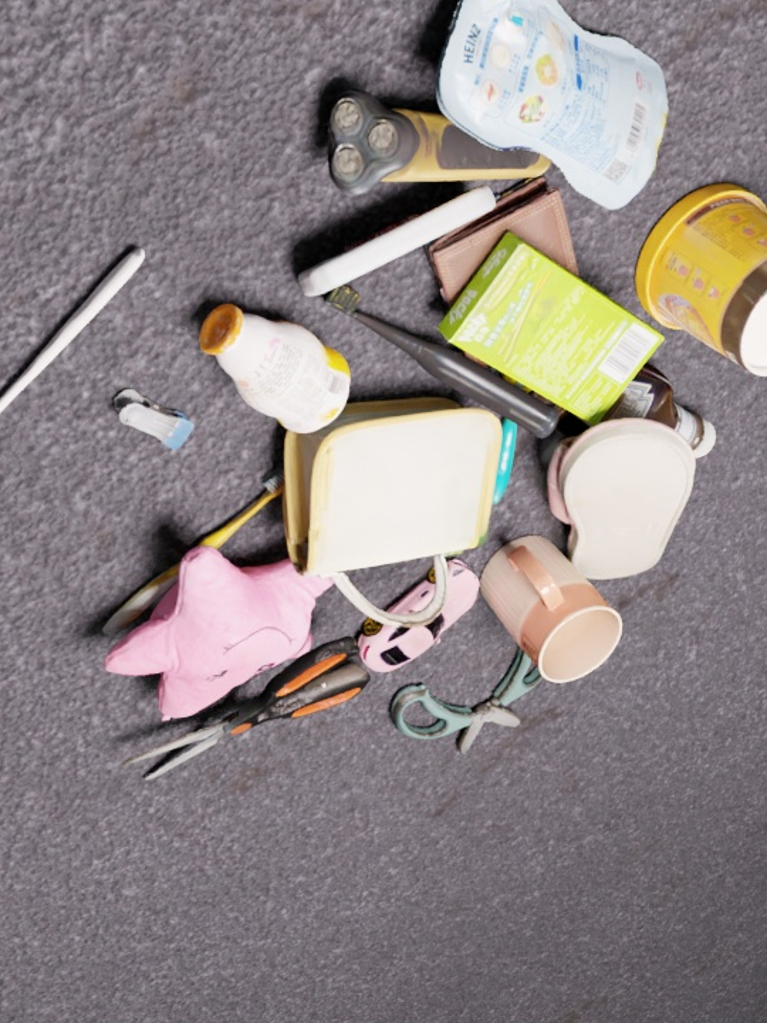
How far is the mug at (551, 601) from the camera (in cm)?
111.3
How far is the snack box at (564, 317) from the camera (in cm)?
93.6
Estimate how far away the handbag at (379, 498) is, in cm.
97.3
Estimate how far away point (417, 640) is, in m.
1.095
